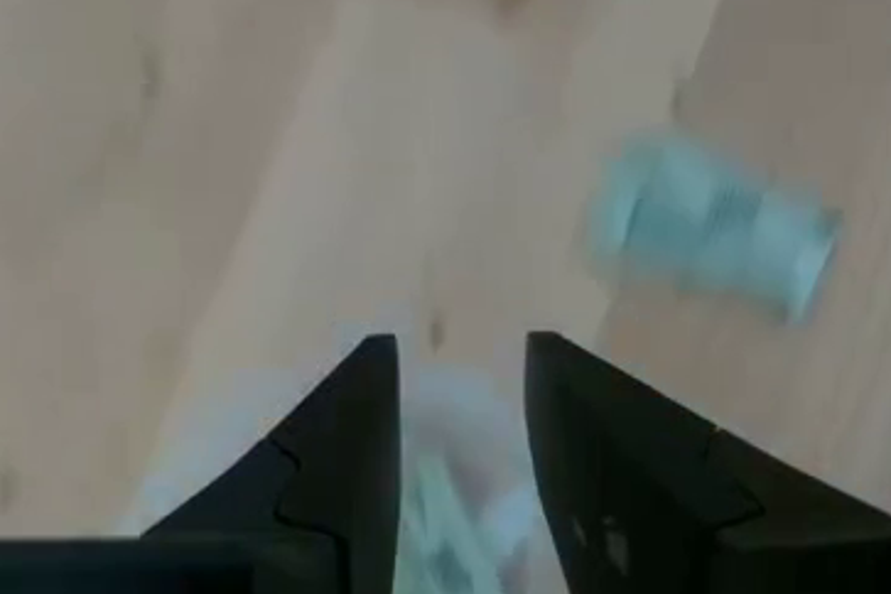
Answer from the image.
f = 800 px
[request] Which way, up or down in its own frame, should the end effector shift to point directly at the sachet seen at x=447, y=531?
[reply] down
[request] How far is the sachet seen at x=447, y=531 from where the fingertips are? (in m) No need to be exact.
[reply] 0.11
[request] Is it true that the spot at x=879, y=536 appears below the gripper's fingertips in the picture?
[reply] yes
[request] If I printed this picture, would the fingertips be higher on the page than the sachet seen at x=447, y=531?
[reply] yes
